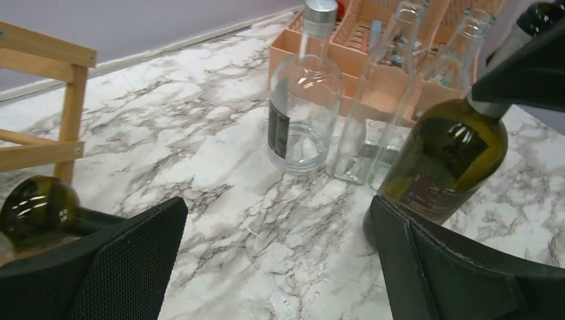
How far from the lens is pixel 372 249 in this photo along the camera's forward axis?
1.351ft

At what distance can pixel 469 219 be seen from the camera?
0.451m

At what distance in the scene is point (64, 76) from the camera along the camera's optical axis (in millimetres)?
348

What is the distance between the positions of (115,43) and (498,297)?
26.93 inches

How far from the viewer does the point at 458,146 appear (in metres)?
0.258

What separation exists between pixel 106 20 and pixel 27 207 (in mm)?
391

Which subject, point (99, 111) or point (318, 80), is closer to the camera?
point (318, 80)

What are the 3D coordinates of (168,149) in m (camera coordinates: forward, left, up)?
(0.488, 0.170, 0.015)

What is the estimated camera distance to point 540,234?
44.3cm

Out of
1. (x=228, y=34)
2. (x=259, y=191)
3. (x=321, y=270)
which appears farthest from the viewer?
(x=228, y=34)

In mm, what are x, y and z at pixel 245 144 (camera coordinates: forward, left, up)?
(505, 57, 24)

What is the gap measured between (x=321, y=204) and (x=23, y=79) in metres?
0.526

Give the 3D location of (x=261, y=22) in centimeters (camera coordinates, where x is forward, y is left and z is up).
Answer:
(73.2, 4.8, 30.8)

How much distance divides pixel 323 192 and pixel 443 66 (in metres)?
0.226

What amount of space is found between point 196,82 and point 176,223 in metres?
0.491

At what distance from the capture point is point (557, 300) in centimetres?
4.8

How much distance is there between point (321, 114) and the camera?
15.31 inches

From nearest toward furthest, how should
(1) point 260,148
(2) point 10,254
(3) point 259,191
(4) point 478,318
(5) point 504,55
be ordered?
(4) point 478,318
(5) point 504,55
(2) point 10,254
(3) point 259,191
(1) point 260,148

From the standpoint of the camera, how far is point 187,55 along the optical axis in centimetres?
63.4

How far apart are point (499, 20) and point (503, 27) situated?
1.6 cm

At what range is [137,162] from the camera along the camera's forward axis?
469 millimetres

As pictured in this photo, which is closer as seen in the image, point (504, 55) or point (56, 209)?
point (504, 55)

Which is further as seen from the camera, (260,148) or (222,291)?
(260,148)
